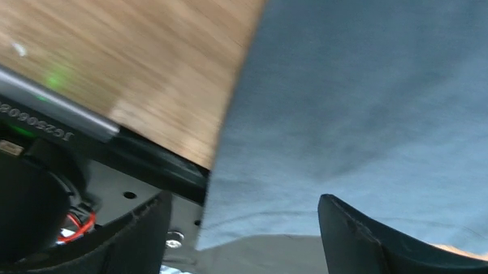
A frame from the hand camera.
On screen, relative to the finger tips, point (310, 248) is lower.
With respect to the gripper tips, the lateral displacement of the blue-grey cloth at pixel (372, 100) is 4.9 centimeters right.
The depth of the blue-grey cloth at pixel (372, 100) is 12.2 centimeters.
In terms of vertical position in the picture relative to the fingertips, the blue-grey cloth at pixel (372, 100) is further up.
